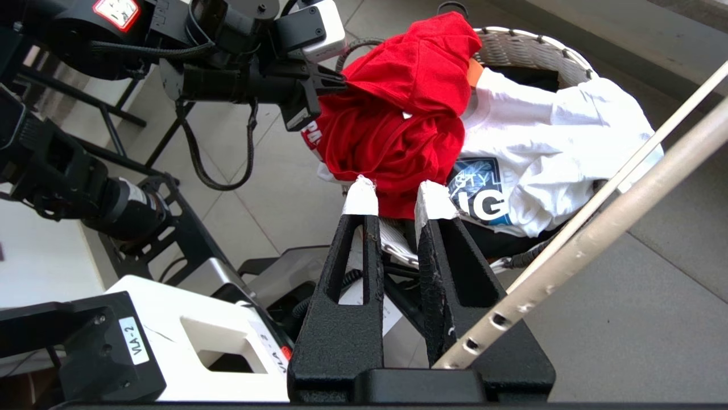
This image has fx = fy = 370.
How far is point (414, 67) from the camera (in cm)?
43.4
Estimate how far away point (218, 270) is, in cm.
65.3
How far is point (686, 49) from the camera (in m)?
0.535
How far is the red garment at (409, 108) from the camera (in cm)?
47.7
